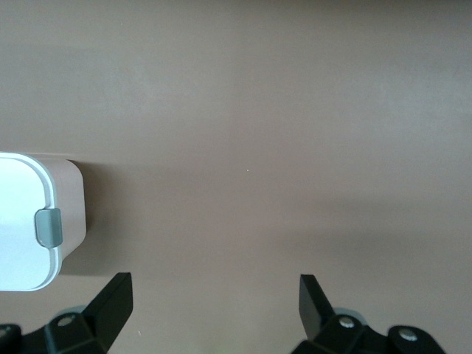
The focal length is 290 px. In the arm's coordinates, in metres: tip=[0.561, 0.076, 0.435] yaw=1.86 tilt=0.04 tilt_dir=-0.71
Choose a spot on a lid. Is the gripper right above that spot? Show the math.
Lid: at (30, 215)
Where the gripper would land: (237, 178)
Error right in the image ≈ -0.329 m
Error up in the image ≈ -0.037 m
Image right, in the arm's axes = (cos(yaw), sin(yaw)) = (cos(1.86), sin(1.86)) = (-0.285, 0.958)
Image up, in the arm's axes = (-sin(yaw), cos(yaw)) = (-0.958, -0.285)
Move = error right × image right + error up × image up = -0.329 × (-0.285, 0.958) + (-0.037) × (-0.958, -0.285) = (0.129, -0.305) m
New position = tip + move = (0.561, 0.076) + (0.129, -0.305) = (0.690, -0.229) m
Length of the move = √(0.129² + (-0.305)²) = 0.331 m
Lined up (within 0.02 m)? 0.331 ≥ 0.02, so no
